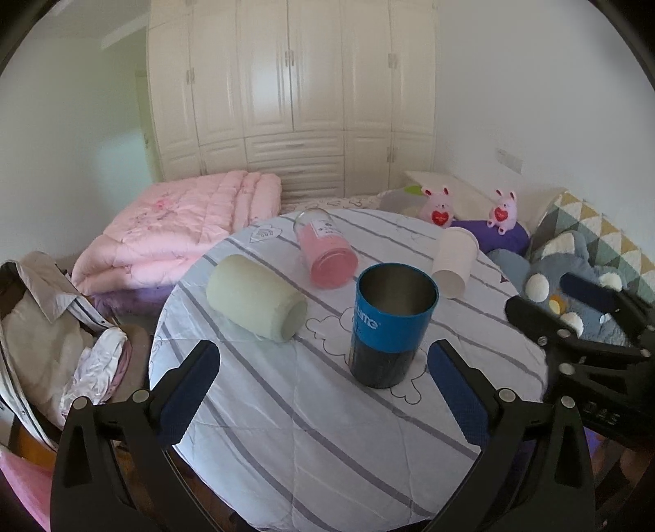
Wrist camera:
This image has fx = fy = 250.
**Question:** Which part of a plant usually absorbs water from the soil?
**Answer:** The roots usually absorb water from the soil.

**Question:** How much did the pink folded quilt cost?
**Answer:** Can't tell from the photo

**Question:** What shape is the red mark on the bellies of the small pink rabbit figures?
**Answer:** A heart

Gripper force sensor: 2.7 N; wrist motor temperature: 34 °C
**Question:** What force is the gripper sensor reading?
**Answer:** 2.7 N

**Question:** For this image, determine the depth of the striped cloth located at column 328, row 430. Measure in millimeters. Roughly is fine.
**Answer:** 190 mm

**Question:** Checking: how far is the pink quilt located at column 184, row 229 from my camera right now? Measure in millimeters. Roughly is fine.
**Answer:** 857 mm

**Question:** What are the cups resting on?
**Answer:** They are on a white quilted cloth with grey stripes.

